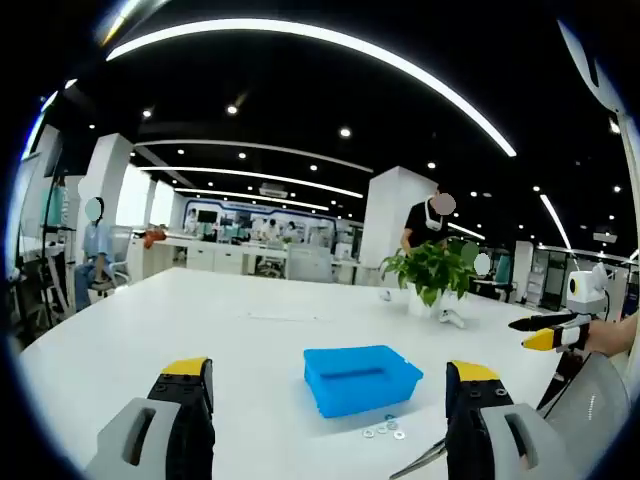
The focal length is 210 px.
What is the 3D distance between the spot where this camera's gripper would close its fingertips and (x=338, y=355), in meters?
0.25

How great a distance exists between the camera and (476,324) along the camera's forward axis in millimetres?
710

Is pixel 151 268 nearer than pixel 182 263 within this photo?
Yes

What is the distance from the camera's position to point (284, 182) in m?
5.05

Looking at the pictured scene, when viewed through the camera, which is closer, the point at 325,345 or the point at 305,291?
the point at 325,345

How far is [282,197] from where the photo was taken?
5121 millimetres

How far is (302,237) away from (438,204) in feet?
13.20

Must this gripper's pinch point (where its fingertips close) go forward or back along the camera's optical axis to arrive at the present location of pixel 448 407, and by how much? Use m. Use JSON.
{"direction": "back", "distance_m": 0.043}

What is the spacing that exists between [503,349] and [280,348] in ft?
2.15

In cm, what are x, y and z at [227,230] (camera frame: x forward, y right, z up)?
(497.7, -270.3, 76.0)

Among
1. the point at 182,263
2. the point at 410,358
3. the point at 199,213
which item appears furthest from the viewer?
the point at 199,213

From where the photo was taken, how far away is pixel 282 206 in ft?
17.07

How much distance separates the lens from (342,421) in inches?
8.92

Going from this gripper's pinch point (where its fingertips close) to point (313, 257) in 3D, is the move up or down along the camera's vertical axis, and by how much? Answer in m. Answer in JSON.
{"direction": "up", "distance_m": 0.079}

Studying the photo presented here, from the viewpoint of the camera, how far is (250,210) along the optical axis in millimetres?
5069

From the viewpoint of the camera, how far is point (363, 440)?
19.1cm

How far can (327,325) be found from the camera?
0.59 metres

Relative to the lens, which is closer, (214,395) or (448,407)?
(448,407)

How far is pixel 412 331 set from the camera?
61.5 cm

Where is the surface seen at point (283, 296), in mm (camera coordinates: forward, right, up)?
(817, -191, -146)

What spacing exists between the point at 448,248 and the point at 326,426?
72.1 cm

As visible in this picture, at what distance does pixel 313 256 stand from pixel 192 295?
137.3 centimetres

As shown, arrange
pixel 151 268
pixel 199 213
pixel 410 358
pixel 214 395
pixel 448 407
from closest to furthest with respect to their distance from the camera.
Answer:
pixel 448 407 → pixel 214 395 → pixel 410 358 → pixel 151 268 → pixel 199 213

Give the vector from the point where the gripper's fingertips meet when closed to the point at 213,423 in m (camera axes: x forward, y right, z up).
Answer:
(0.054, -0.148, -0.142)

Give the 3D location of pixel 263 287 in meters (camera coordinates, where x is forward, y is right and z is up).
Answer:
(0.905, -0.304, -0.124)

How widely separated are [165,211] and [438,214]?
691.1 centimetres

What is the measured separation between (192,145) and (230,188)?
211.1 centimetres
